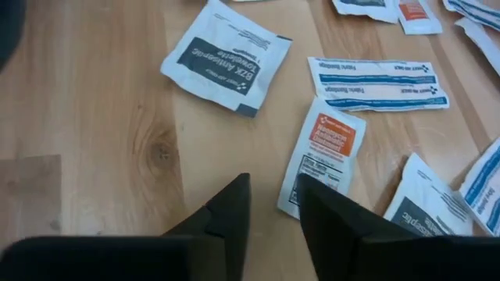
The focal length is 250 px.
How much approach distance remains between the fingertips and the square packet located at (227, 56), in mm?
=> ~36 millimetres
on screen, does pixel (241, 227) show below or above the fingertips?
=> below
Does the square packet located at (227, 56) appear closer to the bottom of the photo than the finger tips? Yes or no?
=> no
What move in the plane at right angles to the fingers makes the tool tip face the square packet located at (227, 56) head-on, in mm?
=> left 22 millimetres, up 53 millimetres
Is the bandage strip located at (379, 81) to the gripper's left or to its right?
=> right
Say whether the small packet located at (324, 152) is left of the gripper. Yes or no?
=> no
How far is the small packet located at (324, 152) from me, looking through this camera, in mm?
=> ~126 millimetres
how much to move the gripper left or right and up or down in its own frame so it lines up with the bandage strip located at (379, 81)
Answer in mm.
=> right 66 millimetres, up 39 millimetres
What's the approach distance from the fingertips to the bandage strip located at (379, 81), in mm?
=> ~57 millimetres
